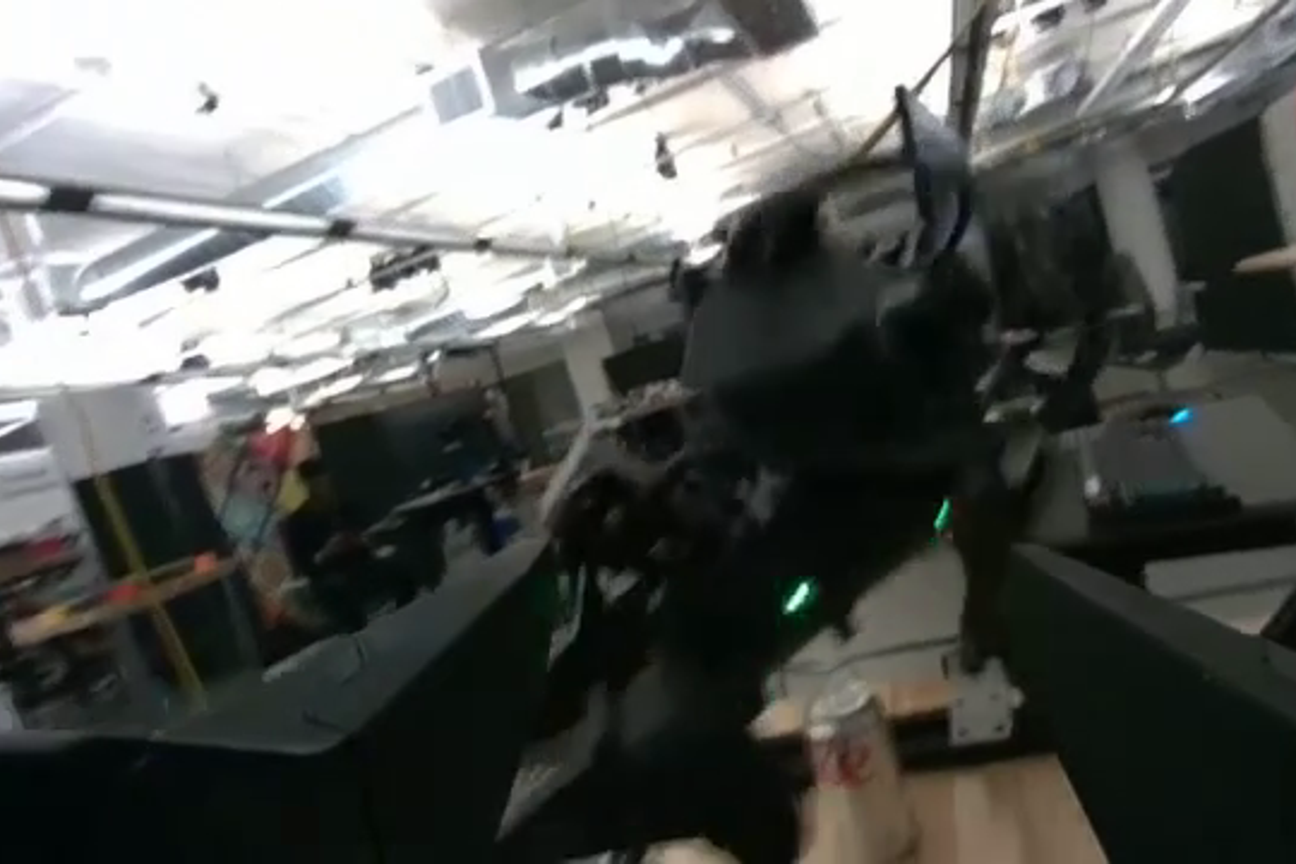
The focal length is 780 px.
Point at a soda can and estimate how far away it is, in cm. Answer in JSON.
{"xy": [860, 790], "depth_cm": 57.4}
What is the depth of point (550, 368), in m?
5.080
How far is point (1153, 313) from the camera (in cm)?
463.6
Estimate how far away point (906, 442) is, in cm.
24.2
